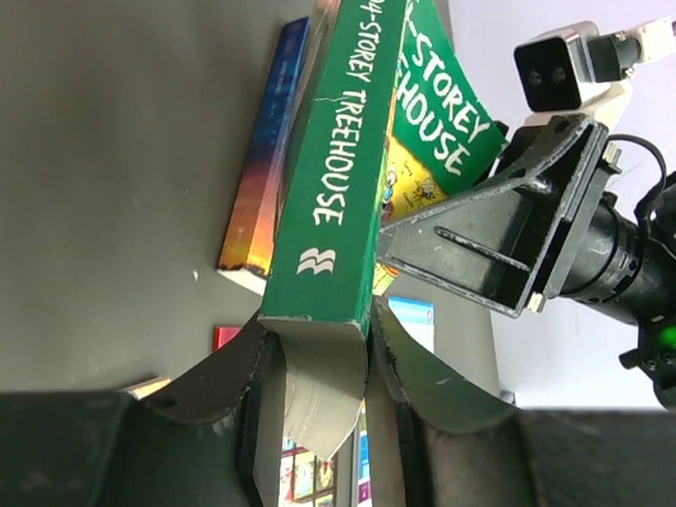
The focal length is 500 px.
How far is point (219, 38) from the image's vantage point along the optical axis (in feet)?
1.088

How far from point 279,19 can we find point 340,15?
25.5 cm

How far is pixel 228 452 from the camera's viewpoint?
6.0 centimetres

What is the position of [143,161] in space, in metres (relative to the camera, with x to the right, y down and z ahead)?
(-0.111, -0.053, 0.280)

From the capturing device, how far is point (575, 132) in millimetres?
228

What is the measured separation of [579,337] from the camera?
0.721 m

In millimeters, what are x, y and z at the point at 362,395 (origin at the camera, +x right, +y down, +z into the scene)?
(6, 38, 134)

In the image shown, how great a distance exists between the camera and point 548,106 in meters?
0.284

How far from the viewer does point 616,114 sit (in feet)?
0.859

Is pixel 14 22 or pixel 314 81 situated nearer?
pixel 314 81

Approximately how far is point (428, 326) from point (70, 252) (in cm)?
40.6

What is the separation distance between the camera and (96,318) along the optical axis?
253mm

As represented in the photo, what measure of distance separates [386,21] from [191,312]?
20.9 centimetres

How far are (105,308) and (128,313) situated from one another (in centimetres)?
1.4

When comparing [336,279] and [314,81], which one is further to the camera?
[314,81]

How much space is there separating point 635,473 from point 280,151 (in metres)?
0.326

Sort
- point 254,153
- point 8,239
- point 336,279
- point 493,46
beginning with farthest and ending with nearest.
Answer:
point 493,46 > point 254,153 > point 8,239 > point 336,279

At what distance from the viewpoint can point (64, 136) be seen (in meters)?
0.244

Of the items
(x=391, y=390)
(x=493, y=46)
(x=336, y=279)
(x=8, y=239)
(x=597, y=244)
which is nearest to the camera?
(x=391, y=390)

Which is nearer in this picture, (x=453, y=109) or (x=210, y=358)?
(x=210, y=358)

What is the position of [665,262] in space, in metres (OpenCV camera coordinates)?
(0.183, 0.005, 0.282)

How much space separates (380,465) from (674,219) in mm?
244

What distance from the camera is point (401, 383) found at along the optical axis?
84 mm
